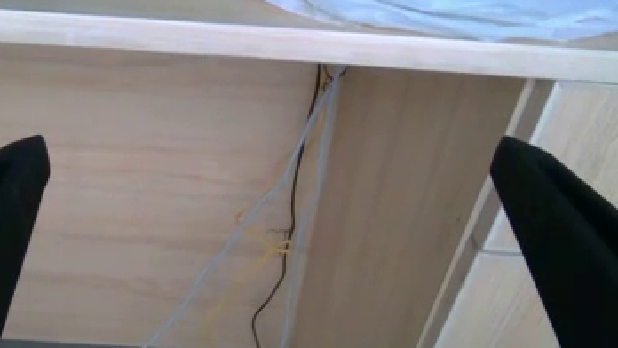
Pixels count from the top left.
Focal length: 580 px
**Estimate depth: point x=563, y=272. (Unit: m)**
0.110 m

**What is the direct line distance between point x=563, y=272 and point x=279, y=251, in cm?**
88.1 cm

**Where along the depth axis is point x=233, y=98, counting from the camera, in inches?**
32.0 in

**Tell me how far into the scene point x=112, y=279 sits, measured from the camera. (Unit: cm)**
102.4 cm

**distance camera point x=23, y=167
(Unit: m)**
0.107 m

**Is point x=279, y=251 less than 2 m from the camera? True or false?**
True

